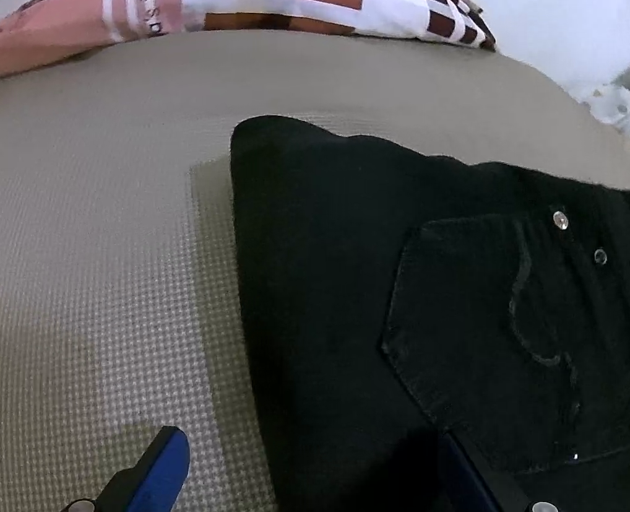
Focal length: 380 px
Q1. Camera-wise, point 344,176 or point 493,425, which is closer? Format: JSON
A1. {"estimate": "point 493,425"}

Q2. Looking at this photo, what's the depth of point 231,398, in mm? A rough figure will do. Format: JSON
A2. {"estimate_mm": 131}

Q3. Please verify whether the lens is less than 60 millimeters from point 423,341. Format: JSON
A3. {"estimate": false}

Q4. What is the distance between the camera and point 72,480, in mm? A rough figure will do. Format: JSON
A4. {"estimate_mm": 99}

Q5. How far does point 115,326 lie from the point of view of this shot, in mm? A rough figure will do. Format: JSON
A5. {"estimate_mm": 141}

Q6. Using depth, how far is point 231,398 from point 115,326, in mm? A rough figure will do. Format: JSON
A6. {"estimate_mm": 58}

